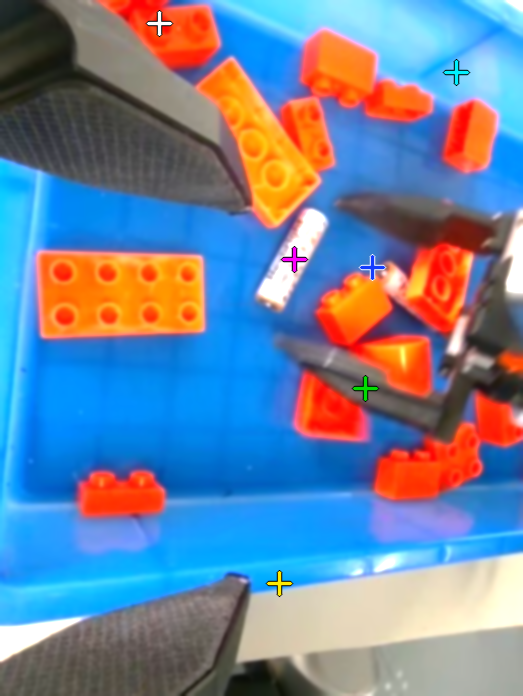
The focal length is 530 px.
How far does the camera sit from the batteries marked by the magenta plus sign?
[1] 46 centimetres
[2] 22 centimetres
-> 2
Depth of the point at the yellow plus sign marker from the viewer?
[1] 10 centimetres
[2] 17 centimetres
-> 2
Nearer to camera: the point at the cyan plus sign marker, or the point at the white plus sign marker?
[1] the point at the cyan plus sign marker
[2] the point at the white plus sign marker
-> 2
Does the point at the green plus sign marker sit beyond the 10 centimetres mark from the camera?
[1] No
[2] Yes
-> 2
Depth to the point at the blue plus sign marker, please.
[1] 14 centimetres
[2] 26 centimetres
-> 2
